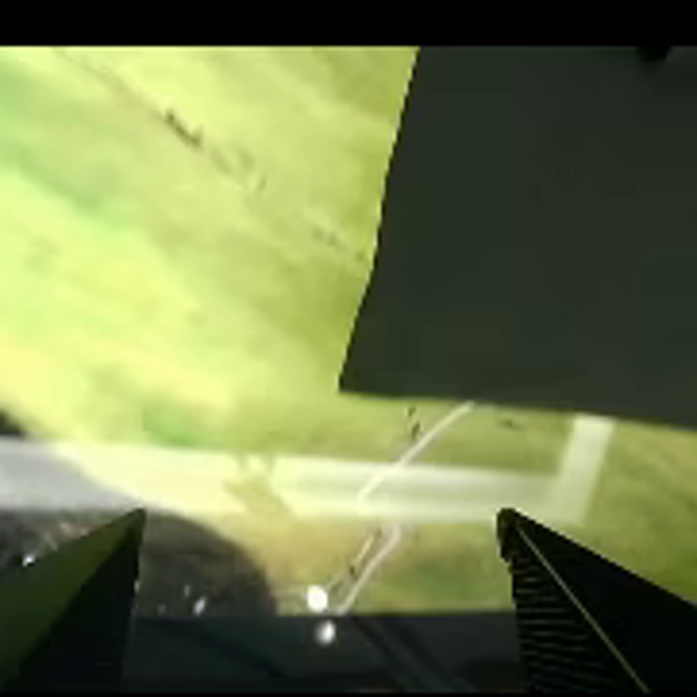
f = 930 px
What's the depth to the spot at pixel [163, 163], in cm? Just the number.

22.7

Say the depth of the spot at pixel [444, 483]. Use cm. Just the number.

29.2

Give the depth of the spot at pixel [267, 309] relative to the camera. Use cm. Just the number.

25.0

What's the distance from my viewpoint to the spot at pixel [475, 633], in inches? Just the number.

12.4

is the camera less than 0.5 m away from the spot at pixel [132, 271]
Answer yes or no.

yes

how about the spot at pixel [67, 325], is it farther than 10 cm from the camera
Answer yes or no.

yes

